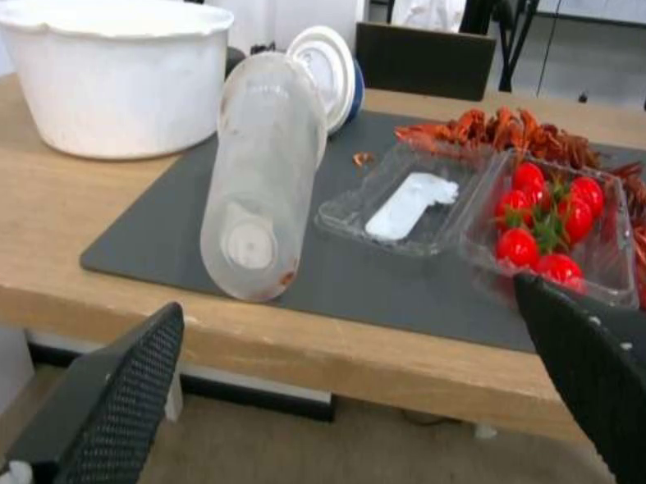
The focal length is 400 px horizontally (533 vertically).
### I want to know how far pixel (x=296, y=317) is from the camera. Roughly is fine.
I'd say 24 centimetres.

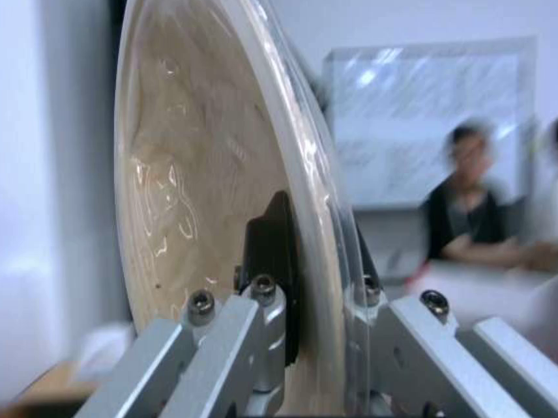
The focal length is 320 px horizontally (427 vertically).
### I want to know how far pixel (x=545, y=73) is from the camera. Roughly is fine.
I'd say 246 centimetres.

